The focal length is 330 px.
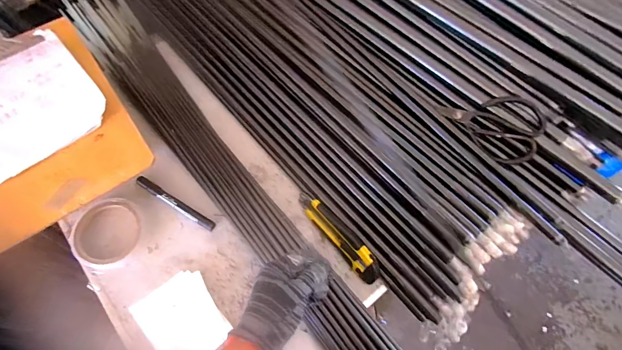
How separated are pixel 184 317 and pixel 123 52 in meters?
0.457

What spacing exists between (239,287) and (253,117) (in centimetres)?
27.5

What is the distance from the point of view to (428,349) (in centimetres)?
113.6

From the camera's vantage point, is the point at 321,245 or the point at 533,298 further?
the point at 533,298

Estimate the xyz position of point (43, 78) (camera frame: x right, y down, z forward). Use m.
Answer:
(-0.358, -0.130, 0.436)

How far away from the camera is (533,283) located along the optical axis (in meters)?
1.288

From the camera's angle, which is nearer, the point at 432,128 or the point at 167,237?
the point at 167,237

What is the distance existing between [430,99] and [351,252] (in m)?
0.293

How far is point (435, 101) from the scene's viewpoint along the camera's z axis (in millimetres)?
547

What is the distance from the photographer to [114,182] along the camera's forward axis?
0.391m

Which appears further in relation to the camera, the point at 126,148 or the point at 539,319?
the point at 539,319

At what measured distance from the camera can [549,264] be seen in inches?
51.08

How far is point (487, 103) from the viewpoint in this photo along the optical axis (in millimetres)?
510

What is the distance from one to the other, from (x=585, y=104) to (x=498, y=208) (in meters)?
0.226

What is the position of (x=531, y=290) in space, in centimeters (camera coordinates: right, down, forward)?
(86.4, 45.1, 127.6)

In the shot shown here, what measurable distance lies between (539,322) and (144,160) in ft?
4.839

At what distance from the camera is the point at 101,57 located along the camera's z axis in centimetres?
55.1

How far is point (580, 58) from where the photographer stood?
1.735 ft

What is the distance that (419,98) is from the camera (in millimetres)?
556

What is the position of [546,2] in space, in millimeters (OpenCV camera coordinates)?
(406, -298, 562)

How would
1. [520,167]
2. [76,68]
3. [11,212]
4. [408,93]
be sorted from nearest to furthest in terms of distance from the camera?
1. [11,212]
2. [76,68]
3. [520,167]
4. [408,93]

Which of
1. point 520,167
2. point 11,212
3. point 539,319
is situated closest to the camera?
point 11,212

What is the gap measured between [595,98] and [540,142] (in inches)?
4.85
